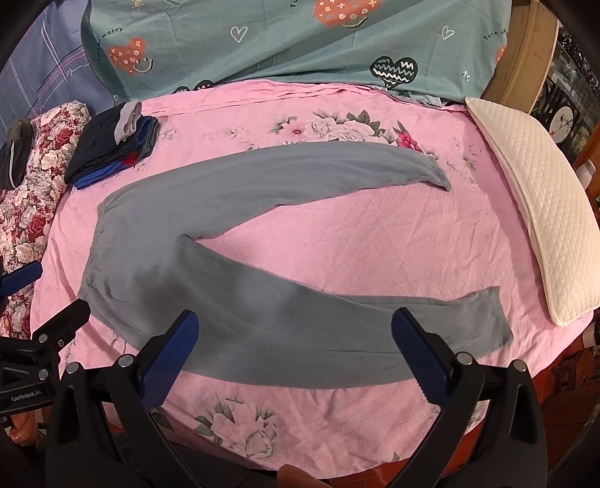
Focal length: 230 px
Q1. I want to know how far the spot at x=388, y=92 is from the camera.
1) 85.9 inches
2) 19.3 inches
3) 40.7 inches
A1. 2

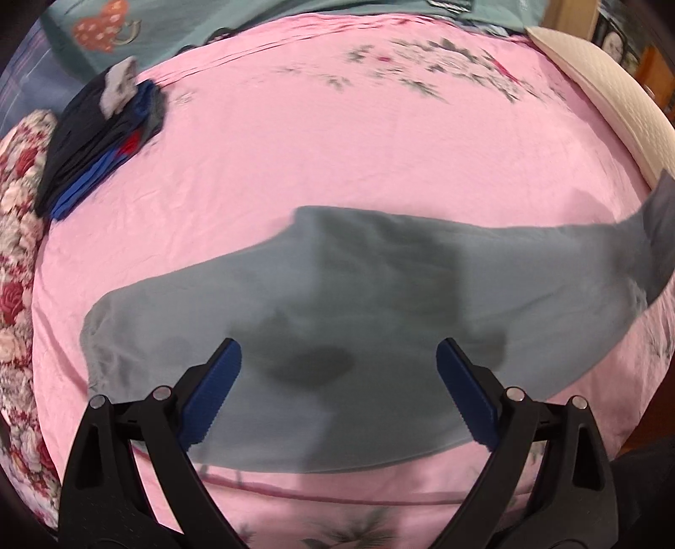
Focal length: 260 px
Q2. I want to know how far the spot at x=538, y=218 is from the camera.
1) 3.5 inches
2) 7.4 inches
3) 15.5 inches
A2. 2

